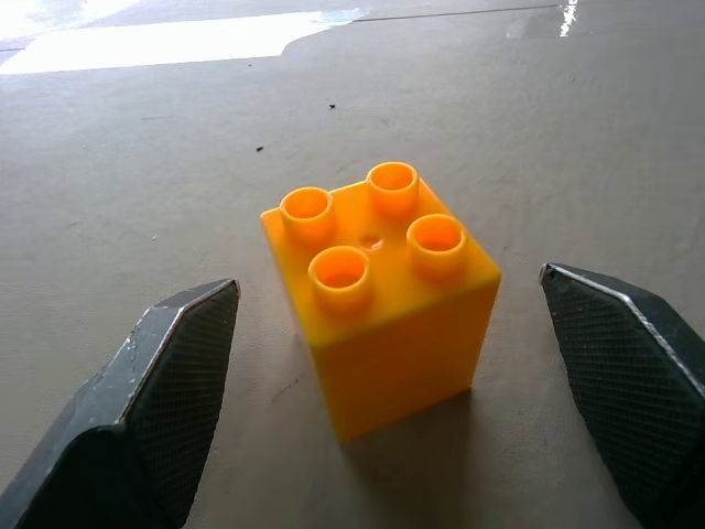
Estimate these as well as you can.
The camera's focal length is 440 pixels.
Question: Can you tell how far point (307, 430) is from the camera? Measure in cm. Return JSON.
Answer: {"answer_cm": 9.3}

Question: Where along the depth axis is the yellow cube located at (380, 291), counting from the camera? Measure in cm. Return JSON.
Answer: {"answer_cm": 7.5}

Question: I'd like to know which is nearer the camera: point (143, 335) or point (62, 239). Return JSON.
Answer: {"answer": "point (143, 335)"}

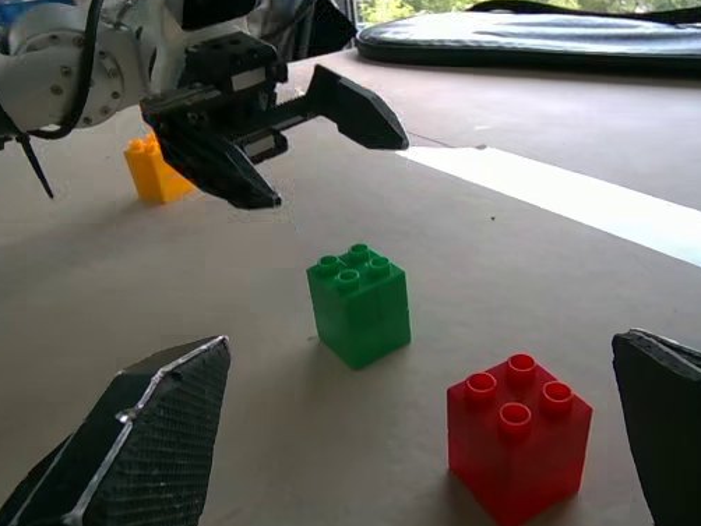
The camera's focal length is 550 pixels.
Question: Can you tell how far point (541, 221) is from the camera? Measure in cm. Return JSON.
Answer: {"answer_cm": 32.7}

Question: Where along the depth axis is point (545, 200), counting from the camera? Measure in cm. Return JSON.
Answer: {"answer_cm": 35.1}

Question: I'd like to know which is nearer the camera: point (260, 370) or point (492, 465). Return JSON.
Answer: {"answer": "point (492, 465)"}

